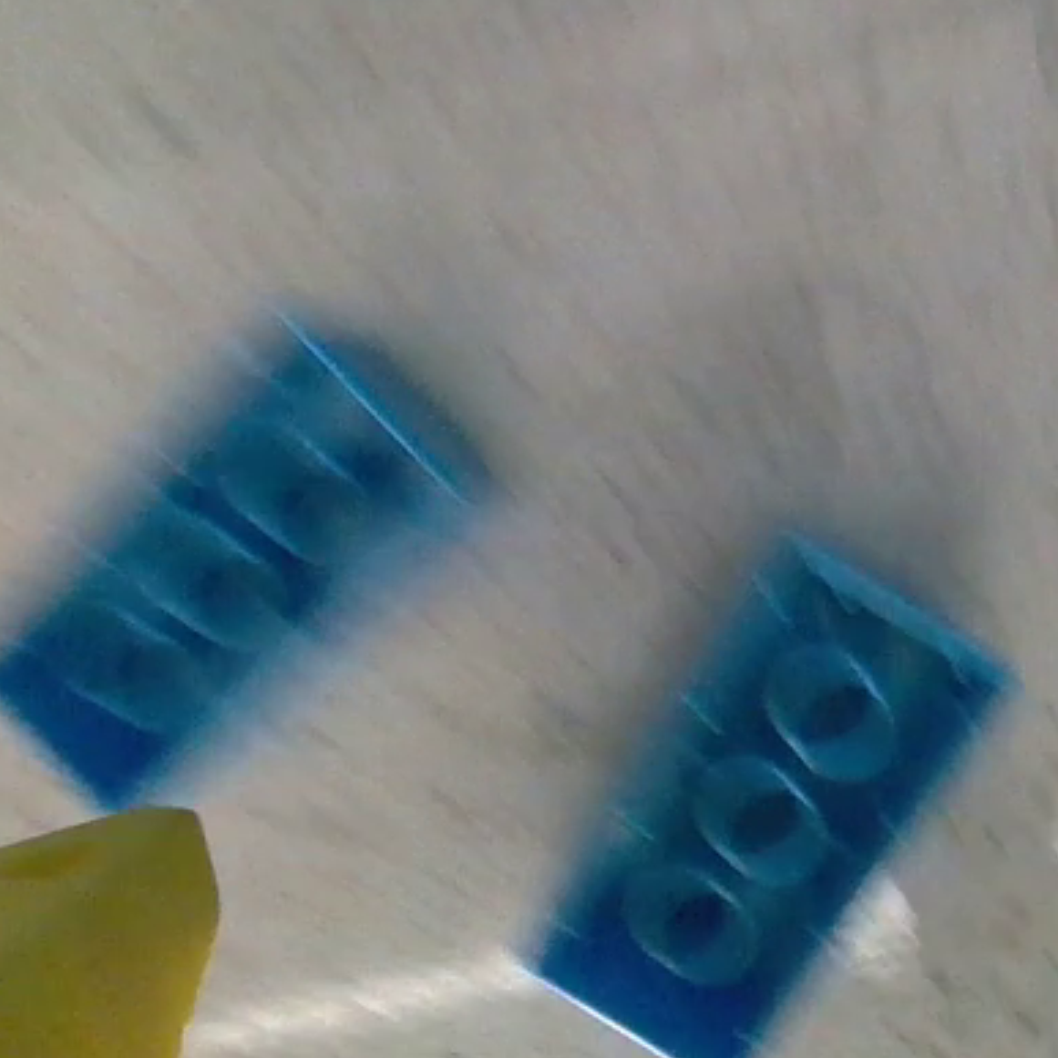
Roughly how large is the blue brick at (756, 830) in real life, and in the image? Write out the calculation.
Physical size ≈ 6.4 cm
Edge pixels: (629, 1034), (902, 599)
Size in pixels = √((902 - 629)² + (1034 - 599)²) = 514 px
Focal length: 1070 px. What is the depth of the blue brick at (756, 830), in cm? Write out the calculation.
Distance = focal length × physical size / size in pixels = 1070 × 6.4 / 514 = 13.3 cm
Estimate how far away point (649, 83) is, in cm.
14.5
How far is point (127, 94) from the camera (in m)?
0.15
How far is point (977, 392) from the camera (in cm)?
14.6
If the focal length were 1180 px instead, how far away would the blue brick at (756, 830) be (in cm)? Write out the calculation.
Distance = focal length × physical size / size in pixels = 1180 × 6.4 / 514 = 14.7 cm
